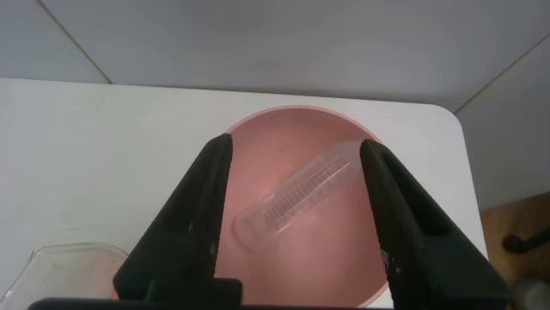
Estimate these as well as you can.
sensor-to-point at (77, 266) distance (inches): 9.5
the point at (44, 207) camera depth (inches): 10.2
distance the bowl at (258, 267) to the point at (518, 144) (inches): 16.7
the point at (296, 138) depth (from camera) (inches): 9.5
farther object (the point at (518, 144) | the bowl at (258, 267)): point at (518, 144)
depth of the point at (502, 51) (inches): 9.4
